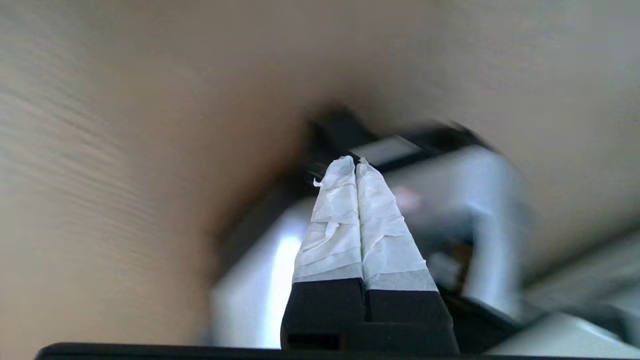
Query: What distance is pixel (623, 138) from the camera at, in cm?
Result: Maybe 103.9 cm.
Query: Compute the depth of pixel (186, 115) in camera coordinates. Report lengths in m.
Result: 0.466 m, roughly.
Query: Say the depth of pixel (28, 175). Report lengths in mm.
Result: Somewhere near 414 mm.
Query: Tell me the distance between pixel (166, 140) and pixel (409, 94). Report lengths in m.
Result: That's roughly 0.435 m.
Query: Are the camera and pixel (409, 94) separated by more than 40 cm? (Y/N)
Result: Y
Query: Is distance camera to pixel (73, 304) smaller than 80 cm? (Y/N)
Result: Y
